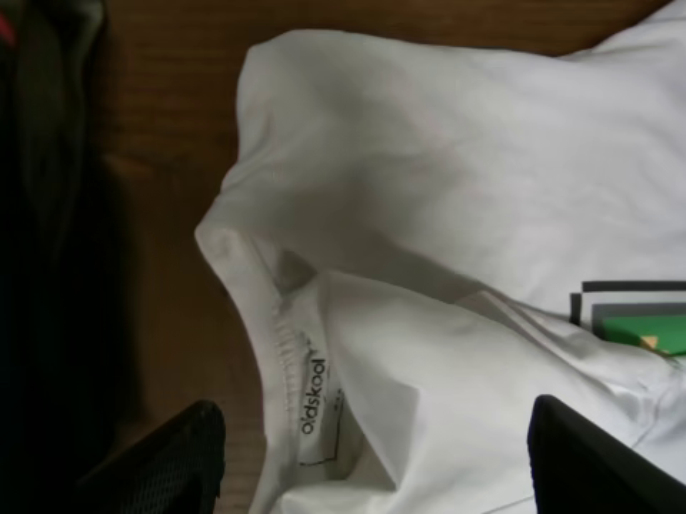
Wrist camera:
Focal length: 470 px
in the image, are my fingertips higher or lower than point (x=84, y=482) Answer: higher
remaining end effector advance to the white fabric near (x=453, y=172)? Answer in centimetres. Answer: 17.1
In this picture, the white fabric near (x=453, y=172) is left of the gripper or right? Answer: right
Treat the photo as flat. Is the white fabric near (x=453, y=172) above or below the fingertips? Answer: above
